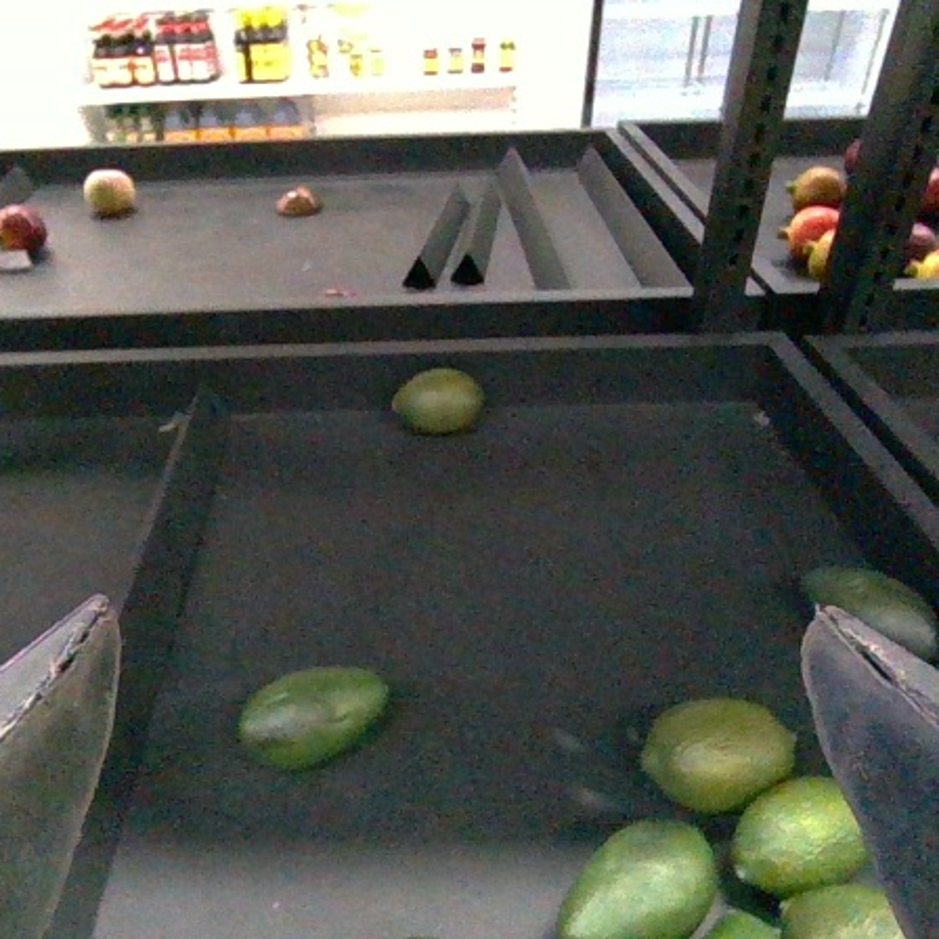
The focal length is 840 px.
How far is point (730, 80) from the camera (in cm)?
80.2
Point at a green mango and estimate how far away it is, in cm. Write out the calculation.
Location: (313, 715)
Edges: (247, 747), (382, 679)
Span in the image = √((382 − 247)² + (747 − 679)²) = 151 px
True span ≈ 9.7 cm
Depth = focal length × true span ÷ span in the image = 840 × 9.7 ÷ 151 = 54.0 cm
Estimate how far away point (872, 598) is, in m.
0.585
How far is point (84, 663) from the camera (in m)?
0.088
